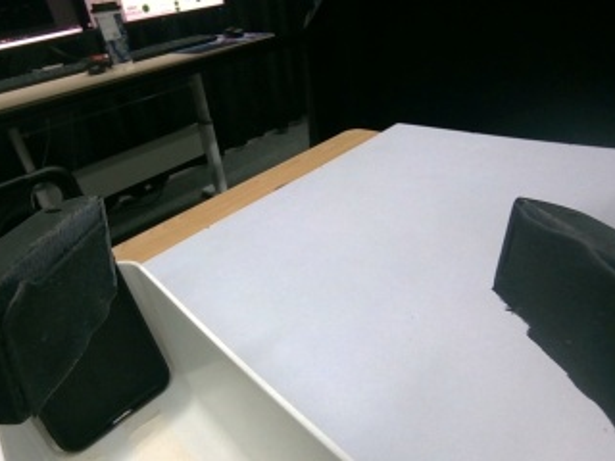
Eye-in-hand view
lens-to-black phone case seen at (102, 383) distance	0.8 feet
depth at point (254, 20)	7.7 feet
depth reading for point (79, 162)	5.9 feet
